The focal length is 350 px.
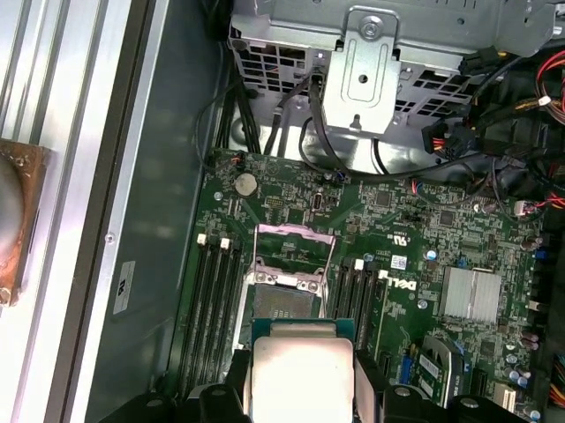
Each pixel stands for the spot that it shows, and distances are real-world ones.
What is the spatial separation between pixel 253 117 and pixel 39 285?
0.873 feet

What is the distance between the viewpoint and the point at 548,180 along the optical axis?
0.840 ft

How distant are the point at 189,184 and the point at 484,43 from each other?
23.9 cm

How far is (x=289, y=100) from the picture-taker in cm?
33.1

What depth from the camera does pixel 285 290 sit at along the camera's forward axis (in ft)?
1.01

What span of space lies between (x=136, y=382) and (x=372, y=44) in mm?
294

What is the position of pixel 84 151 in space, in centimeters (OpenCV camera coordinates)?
(-19.8, -6.5, 34.6)

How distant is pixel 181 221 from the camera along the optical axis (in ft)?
0.94

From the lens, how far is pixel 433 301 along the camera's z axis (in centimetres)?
30.5

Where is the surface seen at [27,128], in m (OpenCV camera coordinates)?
(-0.258, -0.089, 0.349)

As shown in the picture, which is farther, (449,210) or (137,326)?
(449,210)

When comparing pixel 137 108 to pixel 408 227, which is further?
pixel 408 227

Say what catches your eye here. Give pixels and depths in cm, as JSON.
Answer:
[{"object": "cpu cover", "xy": [293, 248], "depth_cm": 31.2}]

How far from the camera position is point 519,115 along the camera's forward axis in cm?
23.6

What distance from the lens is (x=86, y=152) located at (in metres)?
0.35

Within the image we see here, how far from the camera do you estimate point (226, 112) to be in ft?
1.10

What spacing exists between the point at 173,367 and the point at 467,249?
280 mm

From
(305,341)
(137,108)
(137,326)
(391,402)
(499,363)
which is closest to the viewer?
(391,402)
